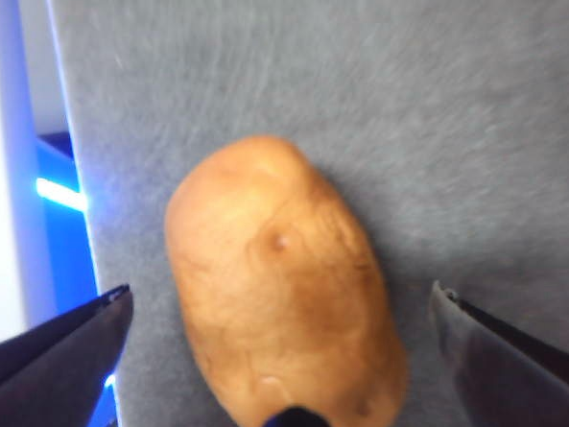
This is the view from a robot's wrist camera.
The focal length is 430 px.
[INFO] farther object (point [299, 59] | point [509, 407]): Point [299, 59]
[INFO] point [221, 78] distance from lens: 164 millimetres
[INFO] point [382, 332] depth from viewpoint: 113 millimetres
[INFO] closer: point [556, 367] or point [273, 111]: Point [556, 367]
[INFO] range to point [244, 163]: 116 millimetres
[INFO] point [382, 332] to point [509, 407] straight line: 32 millimetres
[INFO] distance between point [556, 367] and point [221, 78]: 137 millimetres
